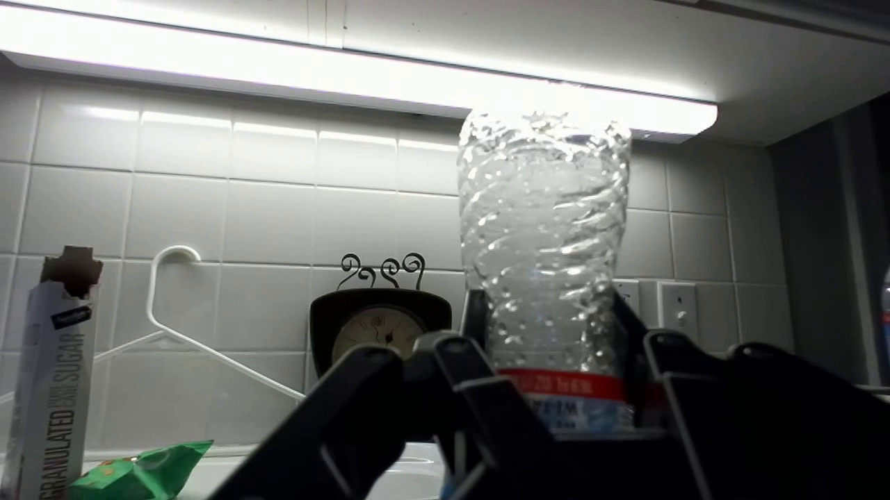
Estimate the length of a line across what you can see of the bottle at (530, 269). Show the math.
Actual size ≈ 4.3 cm
Endpoints: (464, 269), (613, 270)
Apparent size = sqrt((613 - 464)^2 + (270 - 269)^2) = 149 px
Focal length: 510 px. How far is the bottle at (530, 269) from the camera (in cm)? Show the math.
Distance = focal length * actual size / apparent size = 510 * 4.3 / 149 = 14.7 cm
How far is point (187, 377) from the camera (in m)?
0.63
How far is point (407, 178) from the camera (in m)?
0.77
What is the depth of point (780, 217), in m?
0.97
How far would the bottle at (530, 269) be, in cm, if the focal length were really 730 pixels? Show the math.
Distance = focal length * actual size / apparent size = 730 * 4.3 / 149 = 21.1 cm
